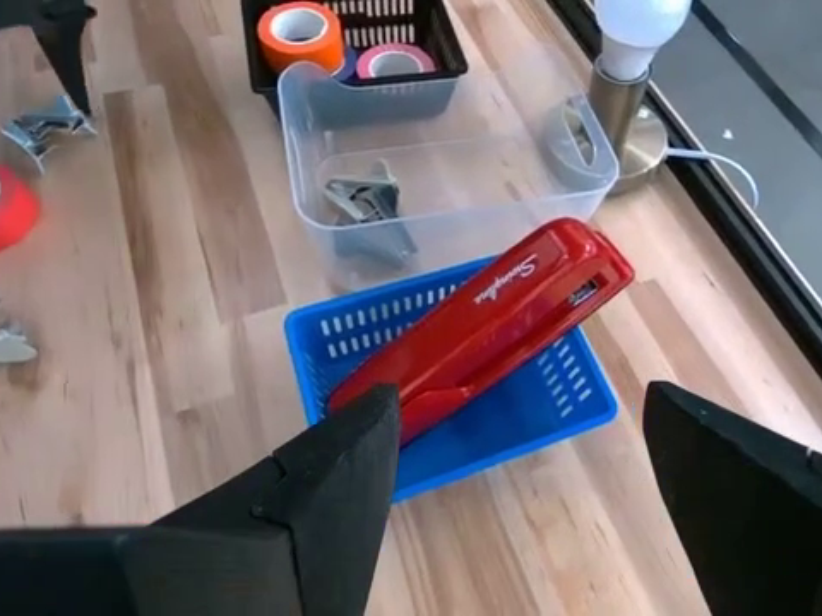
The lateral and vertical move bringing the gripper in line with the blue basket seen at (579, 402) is 4.4 centimetres right and 10.3 centimetres down.
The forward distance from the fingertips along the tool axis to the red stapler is 14.3 centimetres.
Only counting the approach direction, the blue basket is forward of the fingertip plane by 17.5 centimetres.
